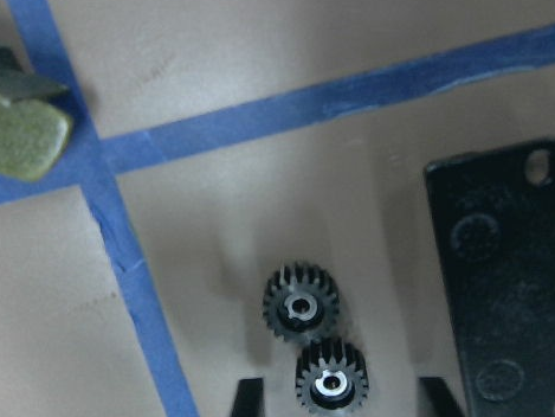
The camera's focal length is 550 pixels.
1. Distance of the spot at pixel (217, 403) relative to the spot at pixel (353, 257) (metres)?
The straight-line distance between the spot at pixel (353, 257) and the spot at pixel (217, 403) is 0.065 meters.
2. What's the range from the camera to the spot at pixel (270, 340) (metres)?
The distance between the camera and the spot at pixel (270, 340) comes out to 0.166 meters.
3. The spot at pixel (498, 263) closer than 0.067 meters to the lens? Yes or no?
no
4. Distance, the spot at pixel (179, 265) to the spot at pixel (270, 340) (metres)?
The straight-line distance between the spot at pixel (179, 265) and the spot at pixel (270, 340) is 0.036 meters.
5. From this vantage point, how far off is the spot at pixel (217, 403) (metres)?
The depth of the spot at pixel (217, 403) is 0.174 meters.
